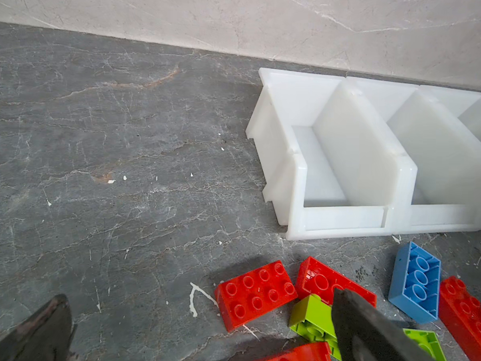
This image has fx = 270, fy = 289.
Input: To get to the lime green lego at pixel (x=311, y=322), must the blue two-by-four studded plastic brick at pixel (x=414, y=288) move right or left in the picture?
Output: left
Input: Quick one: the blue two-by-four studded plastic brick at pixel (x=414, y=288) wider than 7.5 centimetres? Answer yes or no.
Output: no
